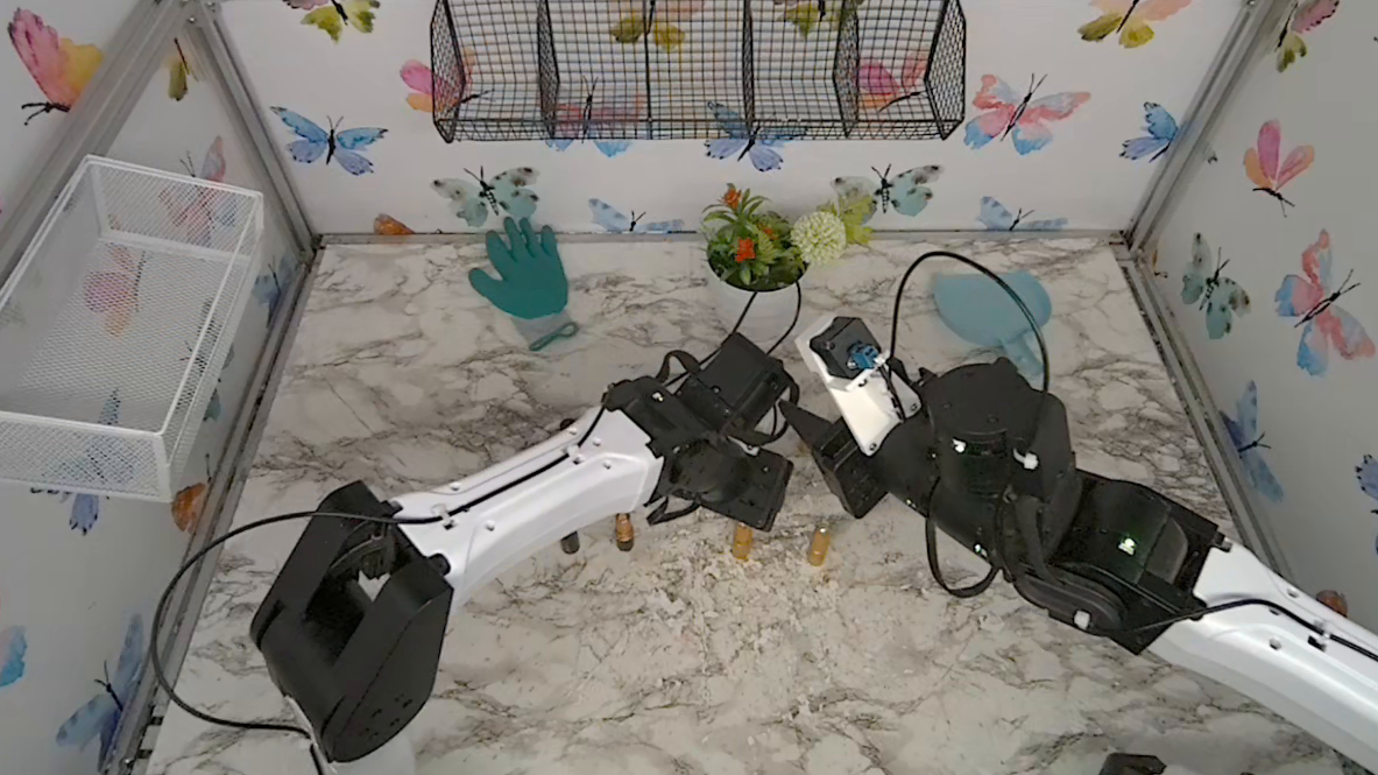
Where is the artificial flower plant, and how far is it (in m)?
(749, 244), 1.001 m
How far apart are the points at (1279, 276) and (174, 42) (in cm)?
126.4
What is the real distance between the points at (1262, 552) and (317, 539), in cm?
98.9
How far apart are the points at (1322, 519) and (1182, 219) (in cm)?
41.8
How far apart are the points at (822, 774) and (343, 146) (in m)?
0.933
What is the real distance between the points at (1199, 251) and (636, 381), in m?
0.884
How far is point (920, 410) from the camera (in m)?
0.609
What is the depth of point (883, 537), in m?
0.950
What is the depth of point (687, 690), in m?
0.851
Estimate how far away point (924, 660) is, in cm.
86.7
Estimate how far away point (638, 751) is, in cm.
82.0
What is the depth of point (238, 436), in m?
1.093
